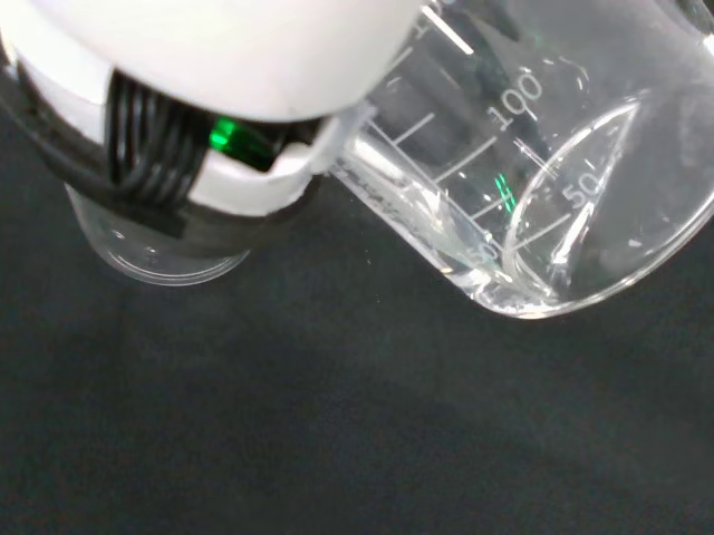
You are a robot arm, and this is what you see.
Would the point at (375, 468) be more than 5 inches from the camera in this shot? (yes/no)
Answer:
yes
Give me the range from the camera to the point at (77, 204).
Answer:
approximately 9.3 inches
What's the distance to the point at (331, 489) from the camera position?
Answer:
approximately 8.6 inches
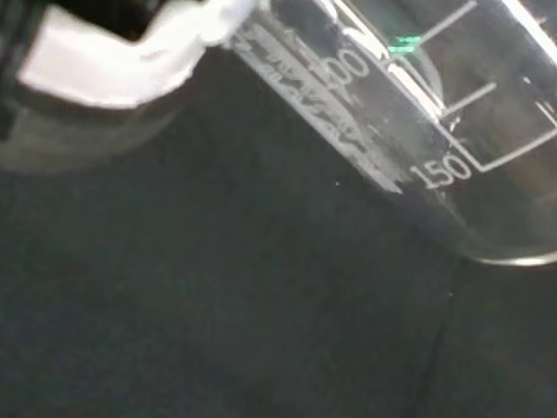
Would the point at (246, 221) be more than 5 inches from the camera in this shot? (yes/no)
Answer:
yes
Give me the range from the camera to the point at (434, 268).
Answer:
approximately 13.4 inches
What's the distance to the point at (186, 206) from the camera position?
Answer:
approximately 11.0 inches
